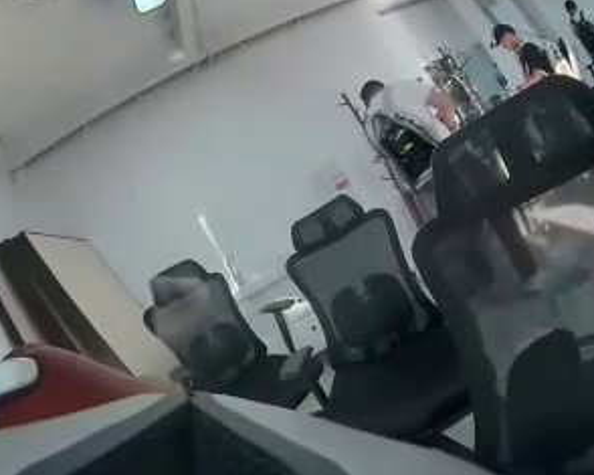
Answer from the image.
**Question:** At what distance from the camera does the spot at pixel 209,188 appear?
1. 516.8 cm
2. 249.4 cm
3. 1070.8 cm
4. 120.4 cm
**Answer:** 2

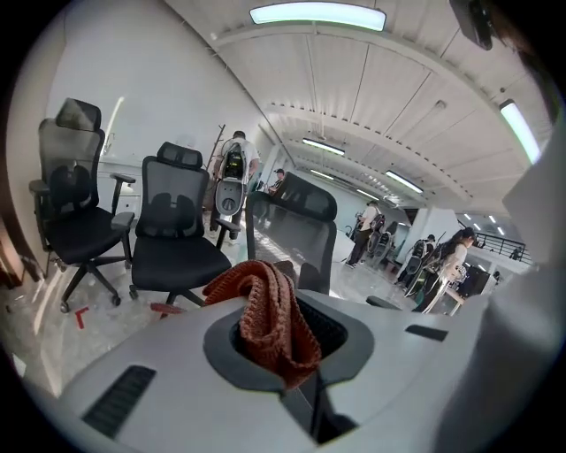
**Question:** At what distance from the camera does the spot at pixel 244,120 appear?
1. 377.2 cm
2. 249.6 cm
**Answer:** 2

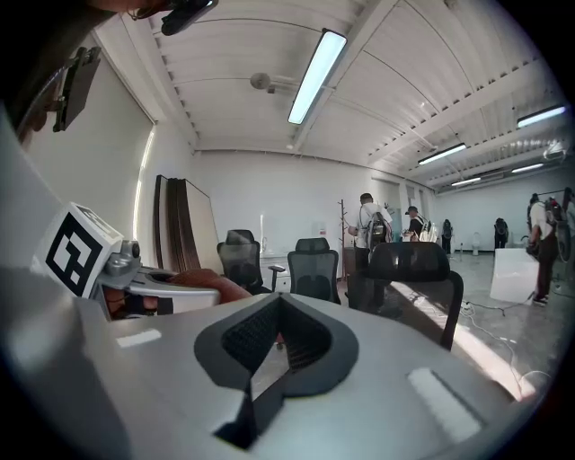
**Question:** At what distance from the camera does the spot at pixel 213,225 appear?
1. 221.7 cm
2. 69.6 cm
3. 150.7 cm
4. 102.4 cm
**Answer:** 1

